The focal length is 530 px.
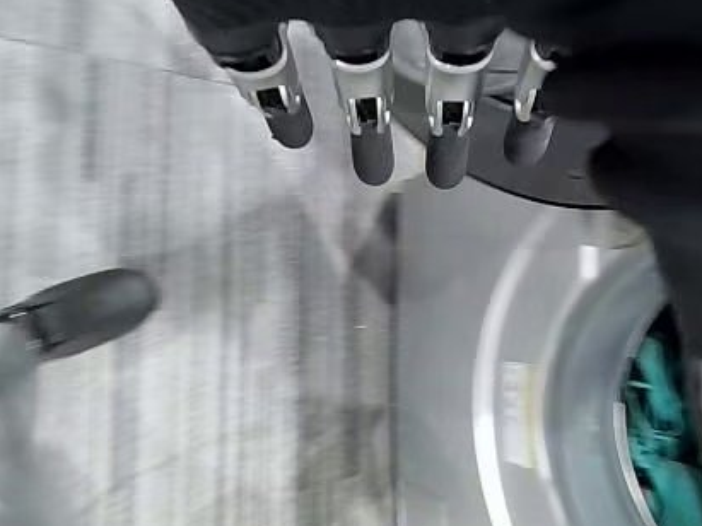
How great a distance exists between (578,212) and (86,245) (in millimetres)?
469

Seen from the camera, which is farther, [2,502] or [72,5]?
[72,5]

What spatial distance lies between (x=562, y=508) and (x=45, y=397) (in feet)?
1.568

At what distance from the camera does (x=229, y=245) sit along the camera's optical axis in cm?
62.0

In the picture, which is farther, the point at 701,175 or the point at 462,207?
the point at 462,207

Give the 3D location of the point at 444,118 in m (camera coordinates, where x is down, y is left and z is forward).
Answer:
(-0.045, -0.029, 0.163)

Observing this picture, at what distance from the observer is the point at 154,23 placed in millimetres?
606

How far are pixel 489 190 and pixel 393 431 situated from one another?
0.331 m

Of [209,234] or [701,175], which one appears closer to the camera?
[701,175]

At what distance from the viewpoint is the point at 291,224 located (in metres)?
0.645

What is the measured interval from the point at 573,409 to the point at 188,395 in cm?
39.2

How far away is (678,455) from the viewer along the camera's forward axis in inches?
15.36

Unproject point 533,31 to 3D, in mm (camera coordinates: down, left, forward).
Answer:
(-30, -24, 67)

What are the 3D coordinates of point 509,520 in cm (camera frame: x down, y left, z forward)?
(22.9, -14.2, 46.7)

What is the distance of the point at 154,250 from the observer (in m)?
0.591

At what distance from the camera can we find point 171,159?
1.974 ft

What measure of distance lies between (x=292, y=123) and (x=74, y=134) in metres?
0.482

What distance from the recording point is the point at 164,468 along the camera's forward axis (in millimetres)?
585

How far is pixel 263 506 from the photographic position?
0.615 m

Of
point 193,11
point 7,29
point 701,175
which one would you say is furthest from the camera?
point 7,29

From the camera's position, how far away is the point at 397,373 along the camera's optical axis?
0.684m

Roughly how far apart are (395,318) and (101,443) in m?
0.340

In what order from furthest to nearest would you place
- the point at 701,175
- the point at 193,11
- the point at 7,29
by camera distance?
the point at 7,29 > the point at 193,11 > the point at 701,175
